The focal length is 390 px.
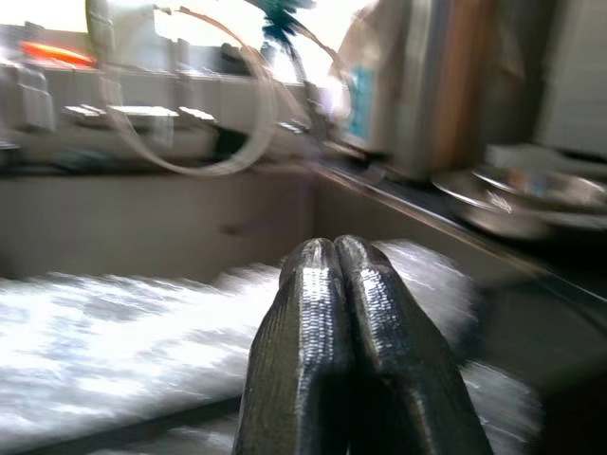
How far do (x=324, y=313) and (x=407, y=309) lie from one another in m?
0.01

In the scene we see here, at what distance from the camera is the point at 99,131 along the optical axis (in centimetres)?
52.2

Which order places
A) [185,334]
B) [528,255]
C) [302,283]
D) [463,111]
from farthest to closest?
[463,111], [528,255], [185,334], [302,283]

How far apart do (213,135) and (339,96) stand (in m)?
0.21

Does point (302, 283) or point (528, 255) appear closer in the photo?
point (302, 283)

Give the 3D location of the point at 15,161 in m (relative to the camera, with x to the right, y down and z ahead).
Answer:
(-0.379, -0.084, 0.493)

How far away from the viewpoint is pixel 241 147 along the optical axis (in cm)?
62.4

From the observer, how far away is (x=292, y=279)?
74mm

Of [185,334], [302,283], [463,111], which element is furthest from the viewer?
[463,111]

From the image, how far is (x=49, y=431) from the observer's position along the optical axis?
99 millimetres

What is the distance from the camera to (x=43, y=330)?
0.420 ft

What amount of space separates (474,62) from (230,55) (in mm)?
358

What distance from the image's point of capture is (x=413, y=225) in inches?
16.80

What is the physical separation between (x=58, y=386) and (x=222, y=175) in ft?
1.62

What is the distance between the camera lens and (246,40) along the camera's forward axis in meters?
0.58

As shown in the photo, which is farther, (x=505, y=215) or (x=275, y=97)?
(x=275, y=97)

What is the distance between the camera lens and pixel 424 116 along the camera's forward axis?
493mm

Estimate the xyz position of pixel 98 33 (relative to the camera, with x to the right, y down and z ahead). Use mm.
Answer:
(-277, -256, 504)

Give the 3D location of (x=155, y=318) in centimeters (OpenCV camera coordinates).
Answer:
(-5.3, 3.3, 13.4)

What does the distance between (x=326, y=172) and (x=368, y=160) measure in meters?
0.08

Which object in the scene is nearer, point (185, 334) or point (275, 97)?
point (185, 334)

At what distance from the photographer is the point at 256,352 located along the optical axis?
0.204 feet

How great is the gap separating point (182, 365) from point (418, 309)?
80 mm
